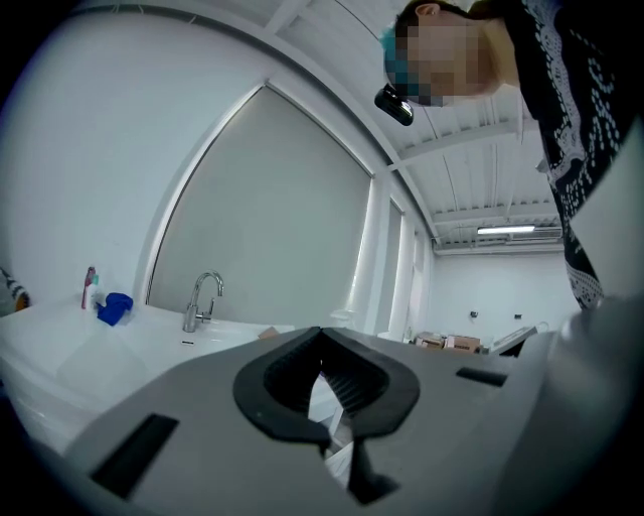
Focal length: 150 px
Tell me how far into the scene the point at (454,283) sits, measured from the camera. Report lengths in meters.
3.156 m
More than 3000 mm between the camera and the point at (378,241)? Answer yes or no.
No
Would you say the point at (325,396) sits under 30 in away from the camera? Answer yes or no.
Yes
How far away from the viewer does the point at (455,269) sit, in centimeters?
323.1 cm
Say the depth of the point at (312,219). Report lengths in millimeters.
1173 mm
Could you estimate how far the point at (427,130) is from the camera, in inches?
50.3 in
